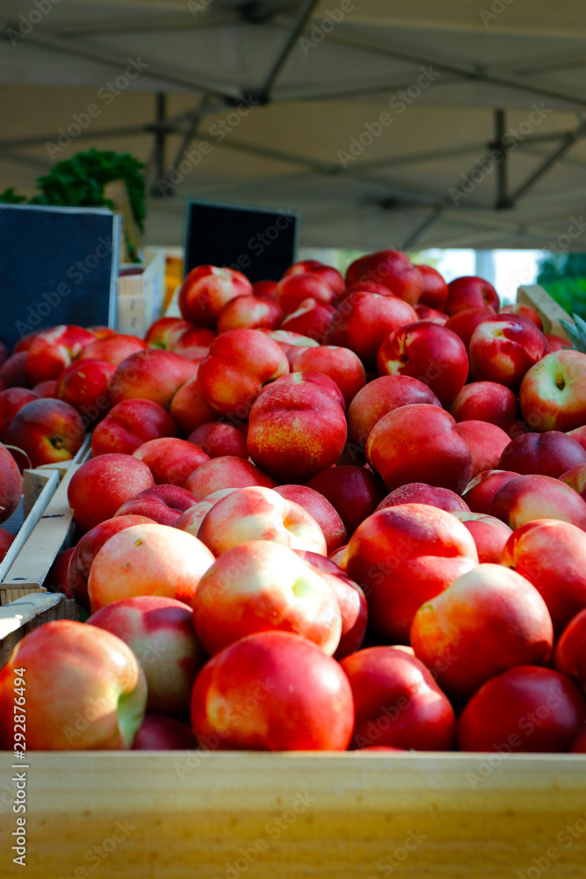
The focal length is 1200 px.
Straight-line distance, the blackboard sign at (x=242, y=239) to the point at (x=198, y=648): 41.9 inches.
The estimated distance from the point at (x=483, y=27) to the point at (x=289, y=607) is 65.1 inches.
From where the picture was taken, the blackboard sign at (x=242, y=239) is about 76.6 inches away.
